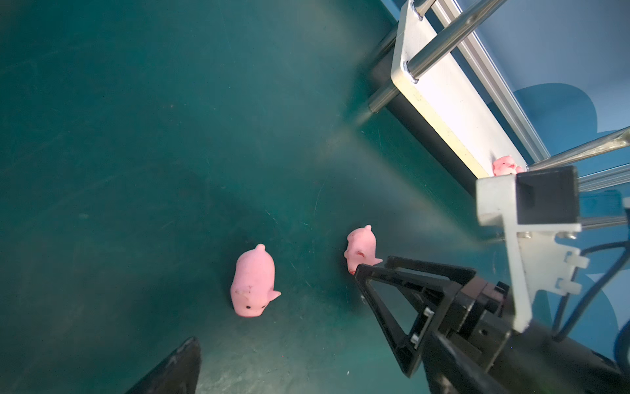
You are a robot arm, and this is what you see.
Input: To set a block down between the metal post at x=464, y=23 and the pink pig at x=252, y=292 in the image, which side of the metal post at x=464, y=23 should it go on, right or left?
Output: left
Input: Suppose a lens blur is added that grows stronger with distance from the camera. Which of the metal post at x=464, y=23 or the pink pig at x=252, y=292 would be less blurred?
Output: the pink pig
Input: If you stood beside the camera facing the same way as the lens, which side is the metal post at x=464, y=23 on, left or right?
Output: right
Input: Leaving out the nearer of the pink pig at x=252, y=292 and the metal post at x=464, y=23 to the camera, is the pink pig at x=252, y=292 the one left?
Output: no
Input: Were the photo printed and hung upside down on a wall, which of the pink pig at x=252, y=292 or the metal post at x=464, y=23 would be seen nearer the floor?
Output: the metal post
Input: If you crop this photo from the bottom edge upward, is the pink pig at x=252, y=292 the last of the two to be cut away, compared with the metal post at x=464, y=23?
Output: no
